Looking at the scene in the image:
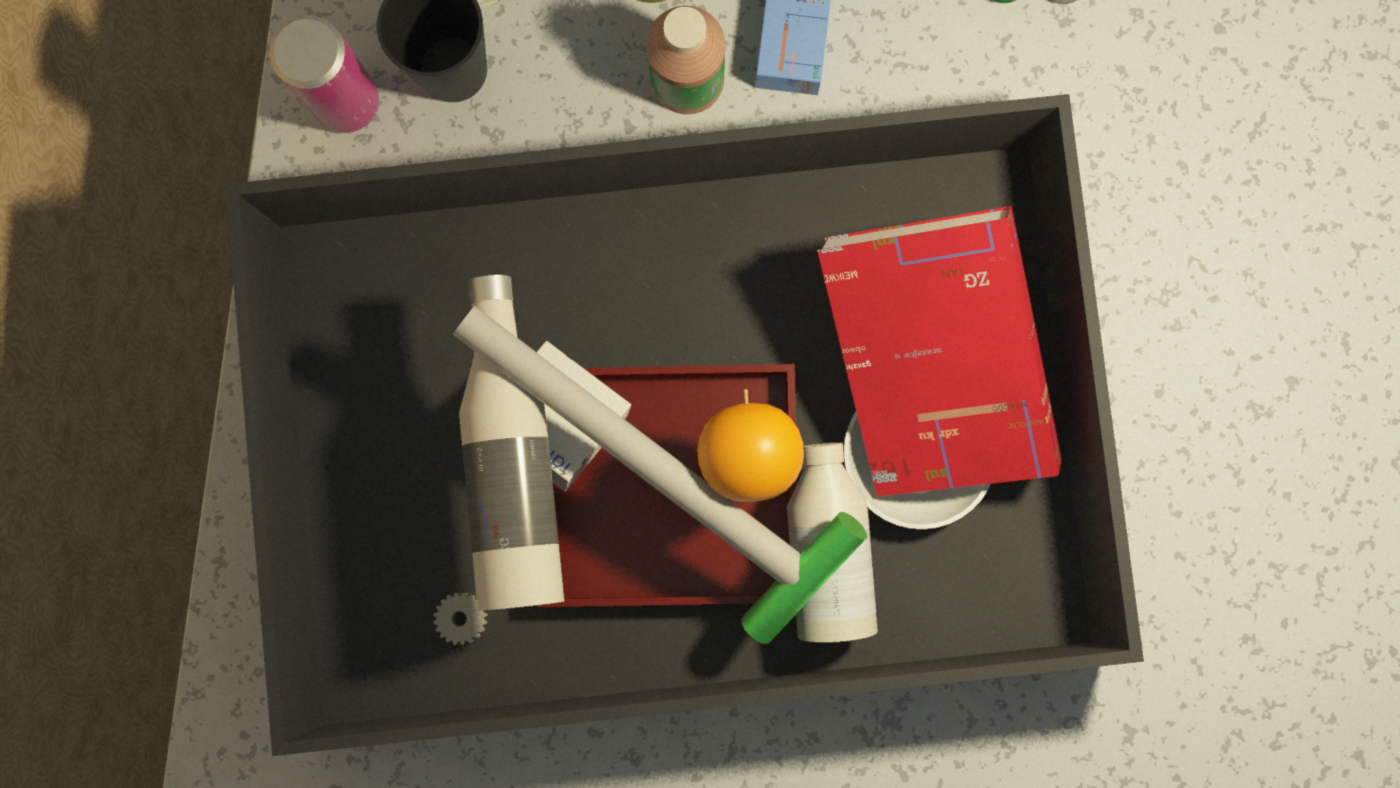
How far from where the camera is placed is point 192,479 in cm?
190.9

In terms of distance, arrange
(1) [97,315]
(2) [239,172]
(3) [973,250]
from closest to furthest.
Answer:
(3) [973,250] → (1) [97,315] → (2) [239,172]

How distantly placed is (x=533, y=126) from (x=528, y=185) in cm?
7.9

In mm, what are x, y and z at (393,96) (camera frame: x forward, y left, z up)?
(1325, 240, 233)

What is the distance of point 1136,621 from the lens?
1.16 m

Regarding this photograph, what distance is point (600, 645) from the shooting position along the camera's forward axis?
1.28 meters

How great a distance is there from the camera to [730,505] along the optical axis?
3.885ft

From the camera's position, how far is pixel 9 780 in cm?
148.7

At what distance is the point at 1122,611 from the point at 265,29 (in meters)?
1.29

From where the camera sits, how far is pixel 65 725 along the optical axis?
1606 millimetres

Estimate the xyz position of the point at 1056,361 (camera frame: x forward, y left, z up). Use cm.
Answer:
(129.6, -27.2, 2.5)

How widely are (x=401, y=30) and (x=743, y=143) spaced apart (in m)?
0.28

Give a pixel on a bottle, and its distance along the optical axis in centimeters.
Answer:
[853, 580], 121.0 centimeters

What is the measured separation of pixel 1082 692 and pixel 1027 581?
93mm

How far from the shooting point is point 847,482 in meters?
1.22

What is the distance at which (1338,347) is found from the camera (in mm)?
1301

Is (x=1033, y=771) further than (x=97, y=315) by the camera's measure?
No
